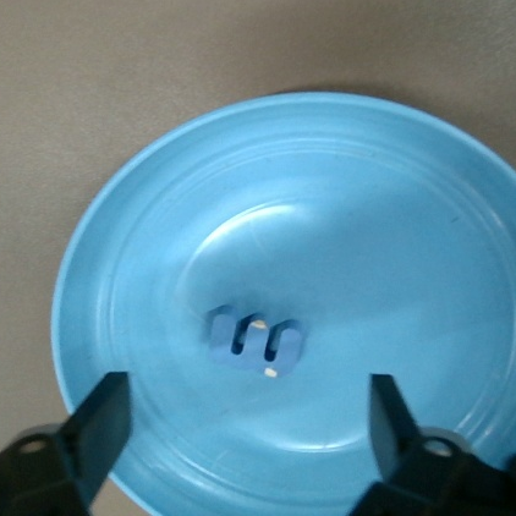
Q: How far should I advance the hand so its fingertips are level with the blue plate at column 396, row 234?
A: 3 centimetres
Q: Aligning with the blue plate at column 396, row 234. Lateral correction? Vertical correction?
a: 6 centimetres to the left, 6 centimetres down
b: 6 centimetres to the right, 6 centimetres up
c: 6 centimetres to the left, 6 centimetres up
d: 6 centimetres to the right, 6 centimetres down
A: b: 6 centimetres to the right, 6 centimetres up
